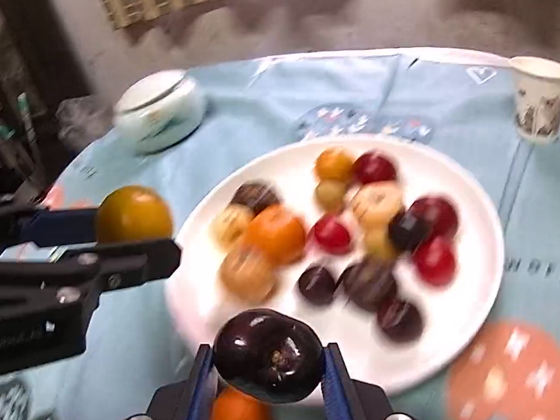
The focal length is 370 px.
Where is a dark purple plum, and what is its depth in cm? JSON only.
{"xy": [267, 363], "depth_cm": 10.6}
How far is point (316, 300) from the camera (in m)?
0.248
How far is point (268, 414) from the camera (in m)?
0.207
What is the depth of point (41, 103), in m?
1.281
